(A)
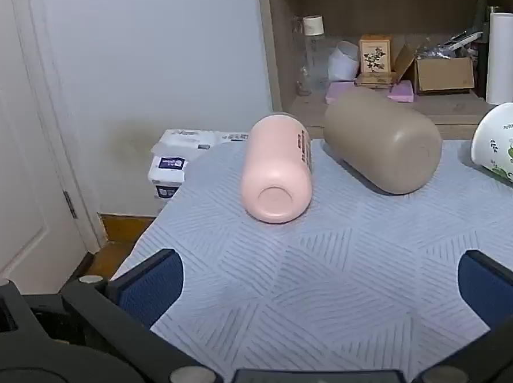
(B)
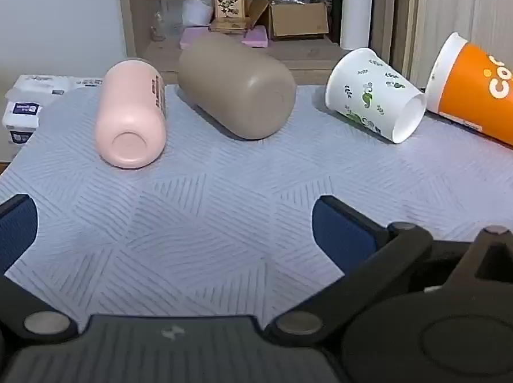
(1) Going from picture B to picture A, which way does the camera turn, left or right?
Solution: Left.
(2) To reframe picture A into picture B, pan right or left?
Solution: Right.
